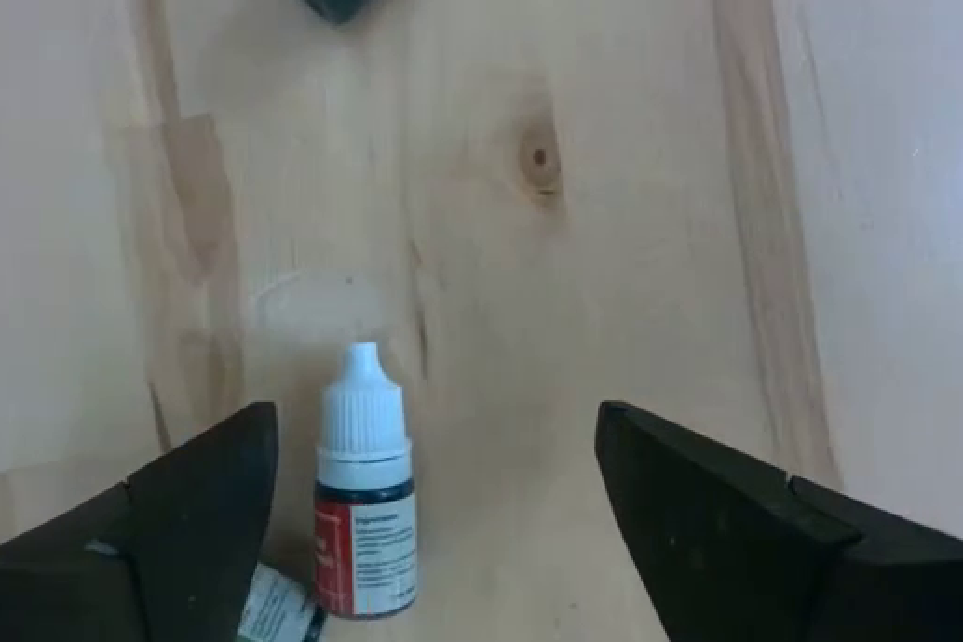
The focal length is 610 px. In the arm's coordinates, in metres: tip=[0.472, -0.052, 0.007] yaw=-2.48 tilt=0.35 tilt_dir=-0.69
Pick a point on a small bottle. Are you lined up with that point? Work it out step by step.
Small bottle: pixel (366, 510)
Going straight down, the gripper lands at: (451, 424)
Offset right in the picture ≈ -0.015 m
Offset up in the picture ≈ -0.013 m
Picture right, in the arm's axes = (cos(yaw), sin(yaw)) = (cos(-2.48), sin(-2.48)) = (-0.789, -0.614)
Picture up, in the arm's axes = (-sin(yaw), cos(yaw)) = (0.614, -0.789)
Move = offset right × picture right + offset up × picture up = -0.015 × (-0.789, -0.614) + (-0.013) × (0.614, -0.789) = (0.004, 0.019) m
New position = tip + move = (0.472, -0.052) + (0.004, 0.019) = (0.476, -0.033) m
Length of the move = √(0.004² + 0.019²) = 0.019 m
Lined up (within 0.02 m)? 0.019 < 0.02, so yes
